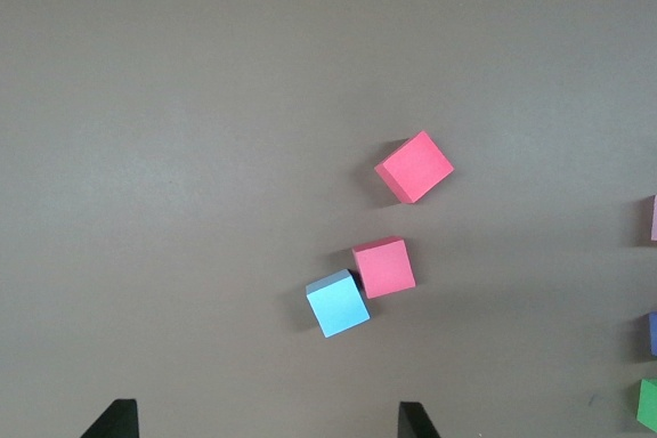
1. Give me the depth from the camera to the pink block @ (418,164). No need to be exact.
From where the picture was taken, the pink block @ (418,164) is about 52 cm away.
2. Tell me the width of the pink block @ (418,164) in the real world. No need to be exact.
The span of the pink block @ (418,164) from edge to edge is 7 cm.
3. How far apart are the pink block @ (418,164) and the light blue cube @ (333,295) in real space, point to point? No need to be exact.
The pink block @ (418,164) and the light blue cube @ (333,295) sit about 18 cm from each other.
